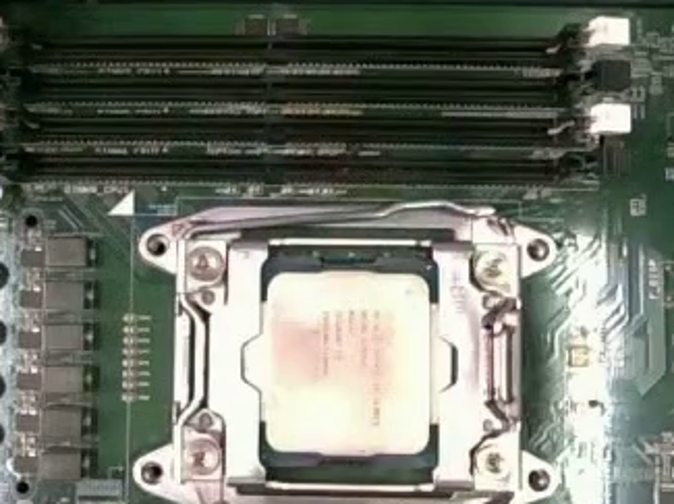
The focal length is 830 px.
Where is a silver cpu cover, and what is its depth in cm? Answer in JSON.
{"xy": [349, 334], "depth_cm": 19.5}
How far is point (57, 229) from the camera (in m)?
0.21
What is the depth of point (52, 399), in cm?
19.9
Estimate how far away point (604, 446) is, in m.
0.20
